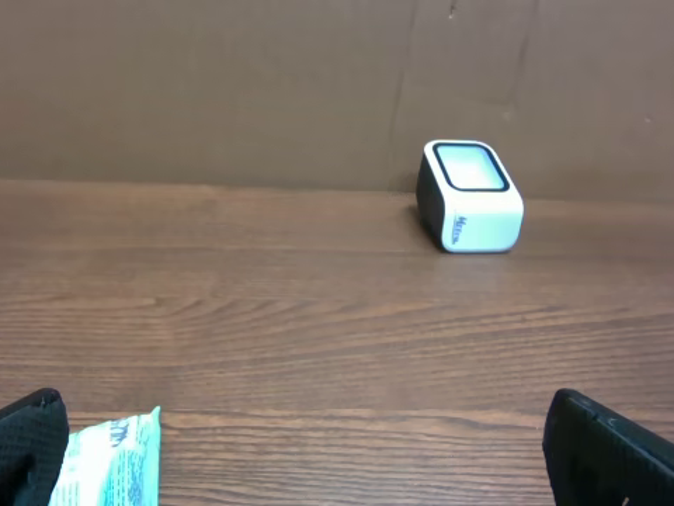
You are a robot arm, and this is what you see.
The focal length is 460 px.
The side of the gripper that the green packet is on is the left.
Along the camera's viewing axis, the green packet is 22.9 centimeters out.
